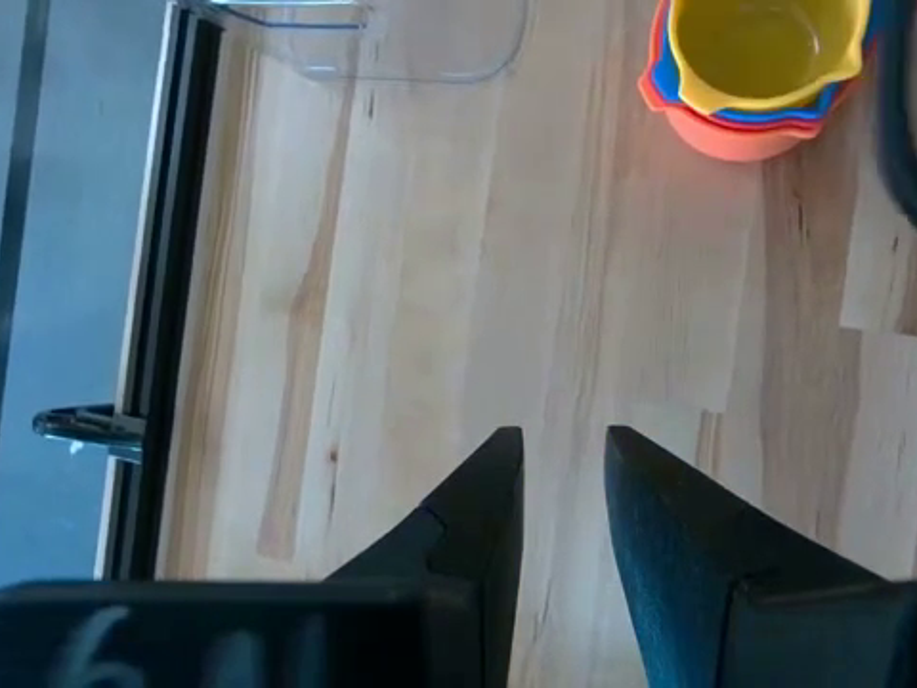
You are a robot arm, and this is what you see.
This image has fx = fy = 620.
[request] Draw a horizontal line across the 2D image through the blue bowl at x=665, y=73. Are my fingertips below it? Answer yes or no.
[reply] yes
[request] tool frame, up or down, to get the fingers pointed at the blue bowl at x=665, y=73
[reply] up
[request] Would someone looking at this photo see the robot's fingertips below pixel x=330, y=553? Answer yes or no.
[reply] no
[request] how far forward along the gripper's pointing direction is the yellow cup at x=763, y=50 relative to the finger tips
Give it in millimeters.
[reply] 191 millimeters
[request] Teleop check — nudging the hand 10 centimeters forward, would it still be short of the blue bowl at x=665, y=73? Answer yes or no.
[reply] yes
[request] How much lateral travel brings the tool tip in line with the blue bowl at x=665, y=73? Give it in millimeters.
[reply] 51 millimeters to the right
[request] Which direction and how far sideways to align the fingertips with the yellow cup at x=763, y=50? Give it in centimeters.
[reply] 9 centimeters to the right
